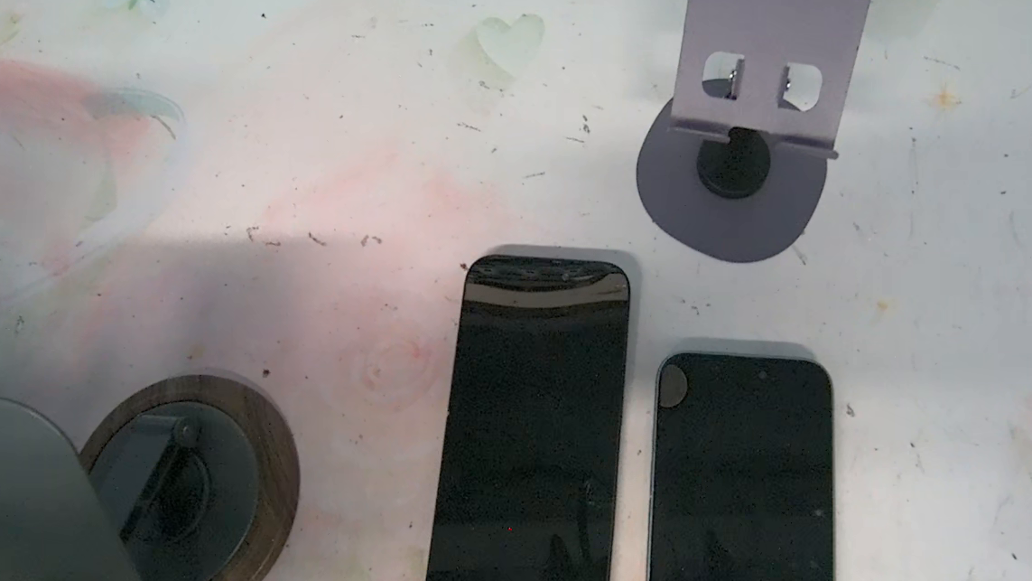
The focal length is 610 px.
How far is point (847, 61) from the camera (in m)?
0.209
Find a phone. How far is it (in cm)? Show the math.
Position in the image: (517, 575)
Edge pixels: (444, 447), (618, 462)
Apparent size = √((618 − 444)² + (462 − 447)²) = 175 px
True size ≈ 7.1 cm
Depth = focal length × true size ÷ apparent size = 610 × 7.1 ÷ 175 = 24.7 cm
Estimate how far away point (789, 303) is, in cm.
26.9
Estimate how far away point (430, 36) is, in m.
0.305
